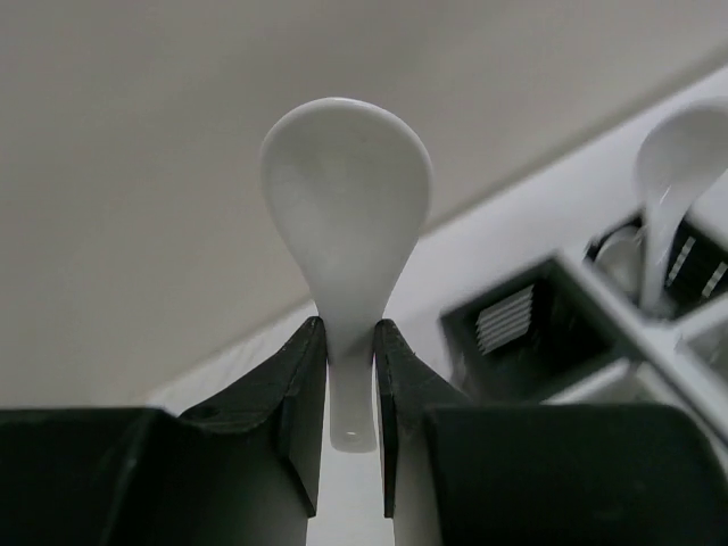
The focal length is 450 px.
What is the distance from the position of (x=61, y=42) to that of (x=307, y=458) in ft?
0.986

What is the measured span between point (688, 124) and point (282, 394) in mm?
344

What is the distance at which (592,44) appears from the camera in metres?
0.467

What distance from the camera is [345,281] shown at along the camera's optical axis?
0.137 metres

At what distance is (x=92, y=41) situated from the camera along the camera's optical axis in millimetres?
268

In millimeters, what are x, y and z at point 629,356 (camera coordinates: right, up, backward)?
(174, -51, -293)

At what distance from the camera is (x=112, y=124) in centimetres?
30.6

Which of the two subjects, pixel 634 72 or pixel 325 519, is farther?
pixel 634 72

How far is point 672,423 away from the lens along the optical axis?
3.4 centimetres

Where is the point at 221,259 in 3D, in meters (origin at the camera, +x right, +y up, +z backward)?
(-0.146, 0.019, -0.443)

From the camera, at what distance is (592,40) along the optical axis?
1.514 feet

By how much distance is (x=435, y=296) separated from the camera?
1.649 feet

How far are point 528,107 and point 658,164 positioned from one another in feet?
0.660

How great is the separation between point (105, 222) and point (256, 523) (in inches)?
14.35

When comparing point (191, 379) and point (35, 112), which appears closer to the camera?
point (35, 112)

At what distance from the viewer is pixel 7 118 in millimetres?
276

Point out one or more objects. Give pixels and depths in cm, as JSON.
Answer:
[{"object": "white spoon", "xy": [347, 193], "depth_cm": 12.4}]

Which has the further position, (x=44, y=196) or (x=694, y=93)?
(x=694, y=93)
